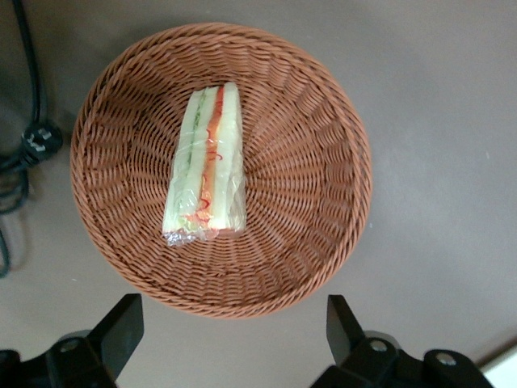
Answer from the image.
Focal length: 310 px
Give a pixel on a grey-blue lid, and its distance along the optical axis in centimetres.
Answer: No grey-blue lid in this image
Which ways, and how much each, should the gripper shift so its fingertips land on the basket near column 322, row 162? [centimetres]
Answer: Right: 7.8 centimetres, up: 6.2 centimetres and forward: 17.9 centimetres
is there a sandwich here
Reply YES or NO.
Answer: YES
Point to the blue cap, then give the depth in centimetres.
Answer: Not visible
